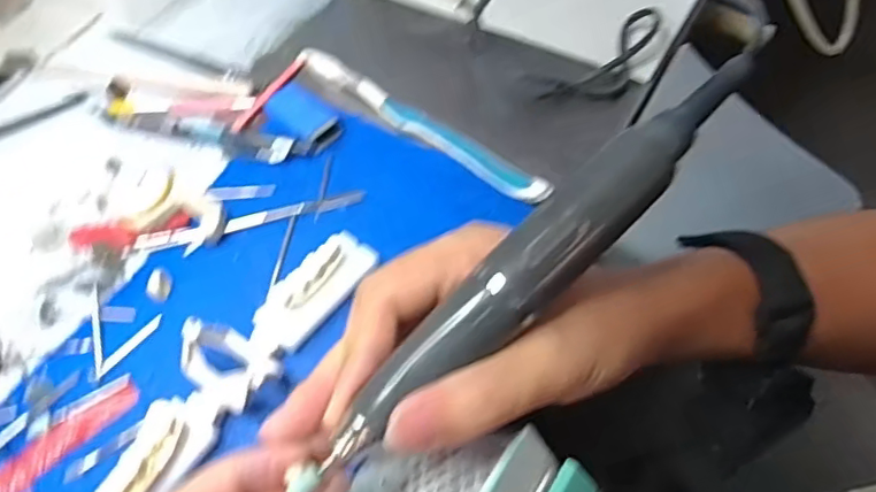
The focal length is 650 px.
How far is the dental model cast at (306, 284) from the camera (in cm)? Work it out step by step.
Edges: (357, 238), (255, 342)
Physical size across the view ≈ 7.1 cm
Size in pixels = √((357 - 255)² + (342 - 238)²) = 146 px
Distance = focal length · physical size / size in pixels = 650 · 7.1 / 146 = 31.6 cm
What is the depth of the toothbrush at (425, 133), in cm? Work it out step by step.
Edges: (298, 55), (544, 198)
Physical size across the view ≈ 16.5 cm
Size in pixels = √((544 - 298)² + (198 - 55)²) = 285 px
Distance = focal length · physical size / size in pixels = 650 · 16.5 / 285 = 37.6 cm
